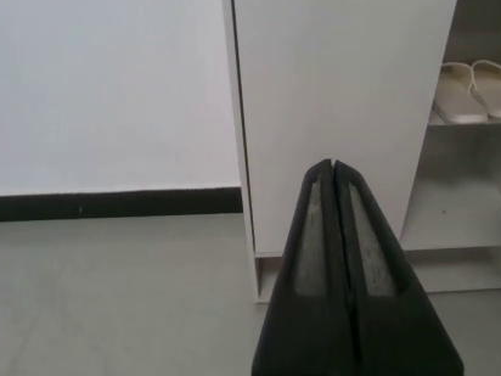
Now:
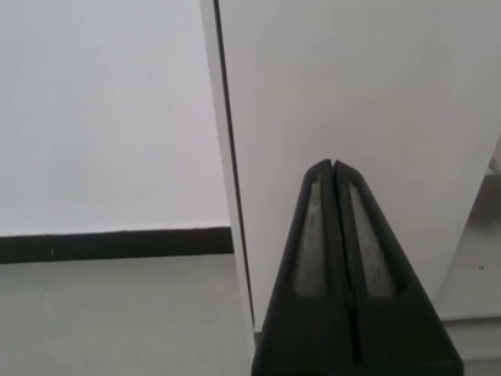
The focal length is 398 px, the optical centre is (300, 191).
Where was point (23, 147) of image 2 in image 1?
[62, 113]
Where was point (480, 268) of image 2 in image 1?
[443, 212]
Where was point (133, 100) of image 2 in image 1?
[155, 72]
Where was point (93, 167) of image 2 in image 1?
[119, 131]
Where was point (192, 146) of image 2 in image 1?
[203, 113]
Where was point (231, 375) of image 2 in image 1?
[236, 303]
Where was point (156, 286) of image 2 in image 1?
[170, 237]
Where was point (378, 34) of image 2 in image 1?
[344, 3]
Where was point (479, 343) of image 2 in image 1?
[444, 279]
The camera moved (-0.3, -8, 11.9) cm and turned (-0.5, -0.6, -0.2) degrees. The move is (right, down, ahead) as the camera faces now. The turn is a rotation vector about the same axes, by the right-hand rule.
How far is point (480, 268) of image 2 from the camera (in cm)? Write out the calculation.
Match in image 1: (443, 212)
Lens distortion: small
Without the rotation = (443, 212) rotated by (0.5, 0.6, 0.2) degrees = (448, 209)
Disparity in y = 209 - 268 = -59 px
Pixels from centre = 209 - 191 = 18 px
Depth = (focal length * move down - pixels from centre * move ahead) / disparity = (398 * (-8) - 18 * 11.9) / (-59) = (-3184 - 214.2) / (-59) = -3398.2 / (-59) = 57.6 cm
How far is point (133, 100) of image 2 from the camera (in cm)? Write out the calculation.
Match in image 1: (155, 72)
Lens distortion: small
Without the rotation = (155, 72) rotated by (0.5, 0.6, 0.2) degrees = (160, 68)
Disparity in y = 68 - 100 = -32 px
Pixels from centre = 68 - 191 = -123 px
Depth = (focal length * move down - pixels from centre * move ahead) / disparity = (398 * (-8) - (-123) * 11.9) / (-32) = (-3184 - (-1463.7)) / (-32) = -1720.3 / (-32) = 53.8 cm
